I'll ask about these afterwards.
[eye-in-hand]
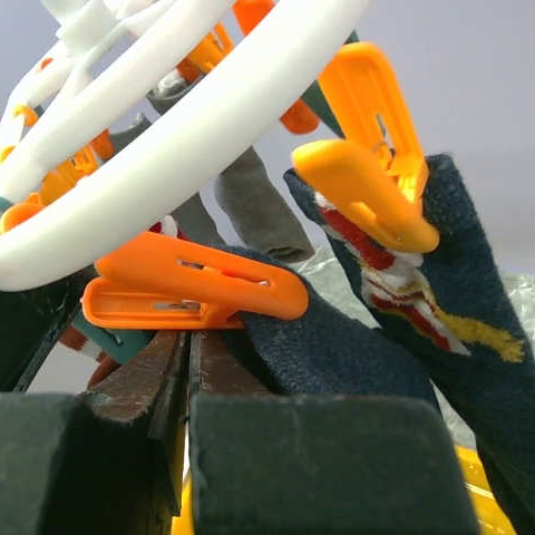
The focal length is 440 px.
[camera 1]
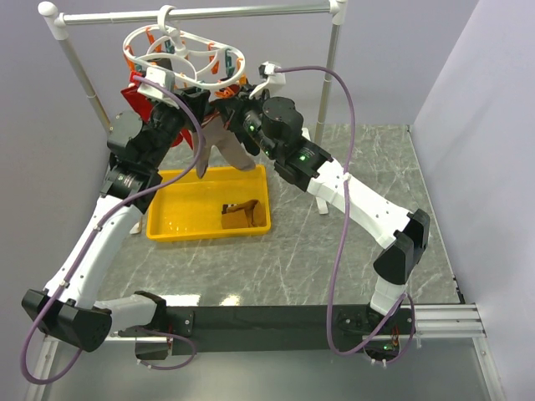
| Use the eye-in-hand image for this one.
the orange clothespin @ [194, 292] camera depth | 10 cm. |
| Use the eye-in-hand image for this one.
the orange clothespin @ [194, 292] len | 6 cm. |
